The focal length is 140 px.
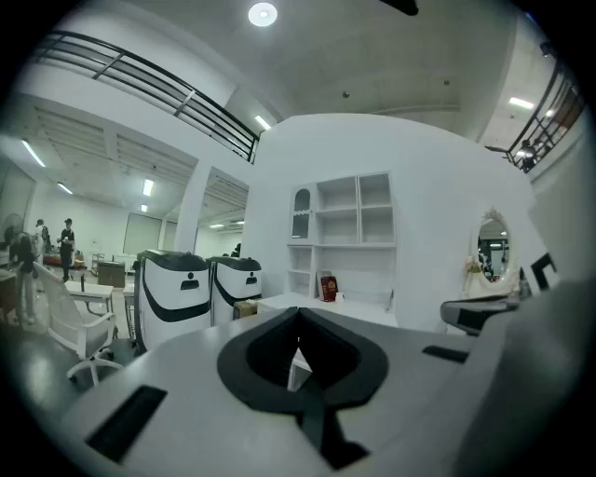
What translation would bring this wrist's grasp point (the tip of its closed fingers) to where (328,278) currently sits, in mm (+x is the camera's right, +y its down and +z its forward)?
(291, 342, 1200)

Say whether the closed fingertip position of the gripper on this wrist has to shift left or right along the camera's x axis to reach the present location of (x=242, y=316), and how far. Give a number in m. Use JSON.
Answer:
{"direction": "left", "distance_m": 0.487}

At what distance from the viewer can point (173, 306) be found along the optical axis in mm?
801

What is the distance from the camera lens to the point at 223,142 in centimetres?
223.0

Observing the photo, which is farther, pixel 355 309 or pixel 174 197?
pixel 174 197

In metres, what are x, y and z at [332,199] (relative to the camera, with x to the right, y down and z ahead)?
(0.407, -0.428, 1.552)

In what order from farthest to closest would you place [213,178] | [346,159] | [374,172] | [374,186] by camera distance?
1. [213,178]
2. [346,159]
3. [374,186]
4. [374,172]

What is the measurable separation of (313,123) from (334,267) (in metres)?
2.275

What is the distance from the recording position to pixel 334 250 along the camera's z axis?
4.785 ft

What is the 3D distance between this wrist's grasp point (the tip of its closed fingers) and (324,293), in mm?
1249

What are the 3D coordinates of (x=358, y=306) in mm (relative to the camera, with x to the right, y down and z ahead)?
(525, 597, 1092)

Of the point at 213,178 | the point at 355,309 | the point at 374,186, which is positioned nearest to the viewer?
the point at 355,309

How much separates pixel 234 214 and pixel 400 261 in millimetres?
4948

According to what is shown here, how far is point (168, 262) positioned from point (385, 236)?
184.4 centimetres

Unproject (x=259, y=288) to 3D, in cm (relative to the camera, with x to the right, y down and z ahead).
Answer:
(-47.1, 63.7, 166.1)

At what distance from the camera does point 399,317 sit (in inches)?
39.78

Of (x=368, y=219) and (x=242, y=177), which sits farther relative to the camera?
(x=242, y=177)

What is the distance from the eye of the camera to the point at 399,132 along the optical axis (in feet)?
4.037

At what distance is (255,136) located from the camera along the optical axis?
9.102 ft

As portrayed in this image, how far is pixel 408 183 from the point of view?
1145mm

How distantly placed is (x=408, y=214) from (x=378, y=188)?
0.392 meters

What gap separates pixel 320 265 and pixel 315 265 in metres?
0.142

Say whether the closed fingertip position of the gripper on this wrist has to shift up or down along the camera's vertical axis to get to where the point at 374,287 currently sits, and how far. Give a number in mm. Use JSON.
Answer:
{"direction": "down", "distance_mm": 418}

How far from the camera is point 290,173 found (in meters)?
1.991

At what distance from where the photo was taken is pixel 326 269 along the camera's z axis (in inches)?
57.86

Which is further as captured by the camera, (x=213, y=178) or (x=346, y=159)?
(x=213, y=178)

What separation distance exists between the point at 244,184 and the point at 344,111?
3.274 meters
